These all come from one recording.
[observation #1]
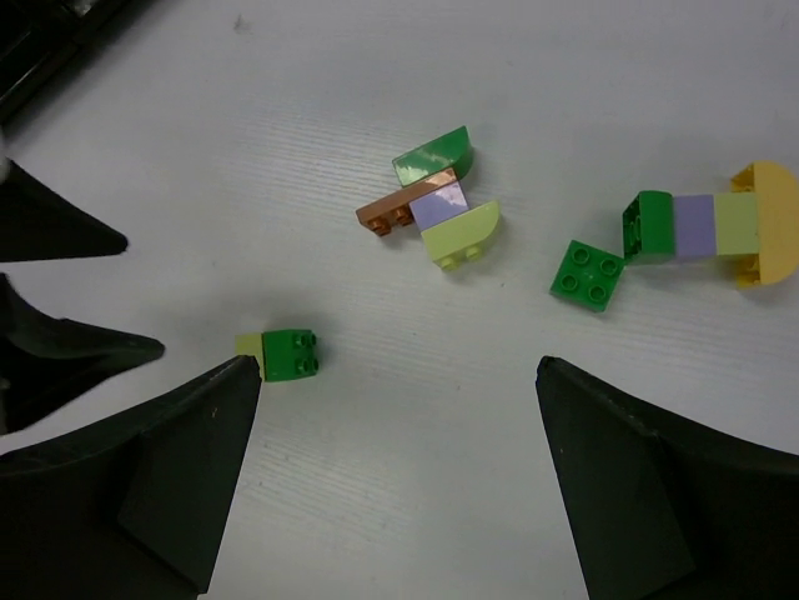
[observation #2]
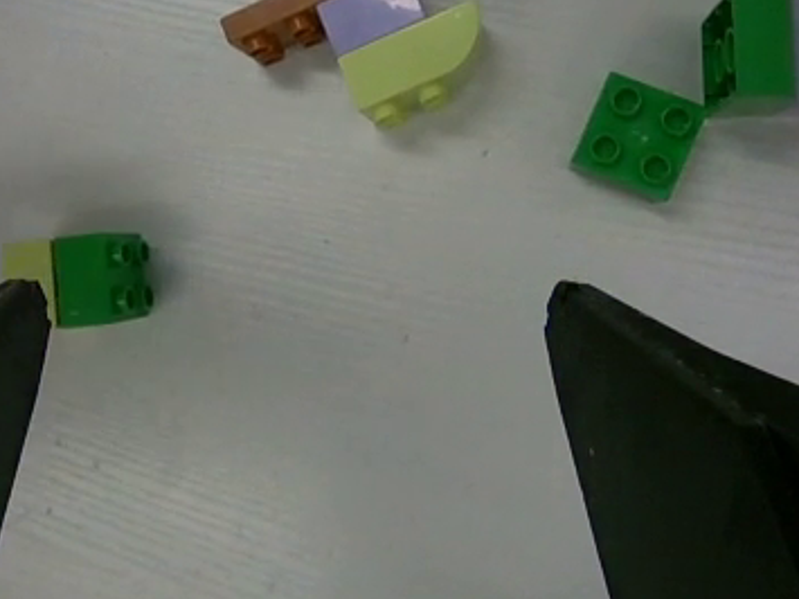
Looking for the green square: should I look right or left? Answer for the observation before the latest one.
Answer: right
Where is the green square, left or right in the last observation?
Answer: right
